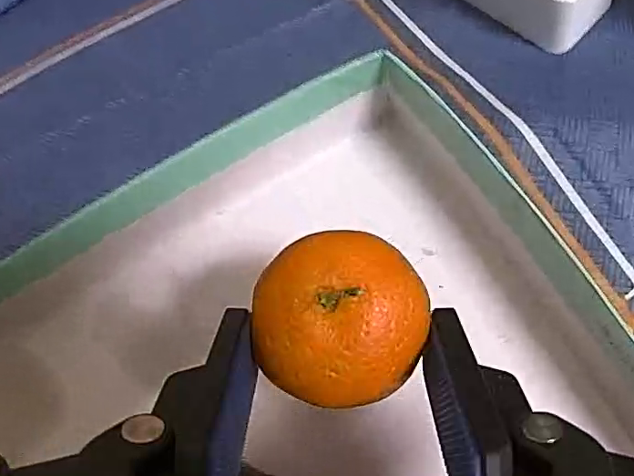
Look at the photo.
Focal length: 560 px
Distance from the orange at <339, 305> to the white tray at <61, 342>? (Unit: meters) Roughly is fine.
0.12 m
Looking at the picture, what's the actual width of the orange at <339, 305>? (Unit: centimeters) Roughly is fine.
4 cm
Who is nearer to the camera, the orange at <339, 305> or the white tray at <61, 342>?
the orange
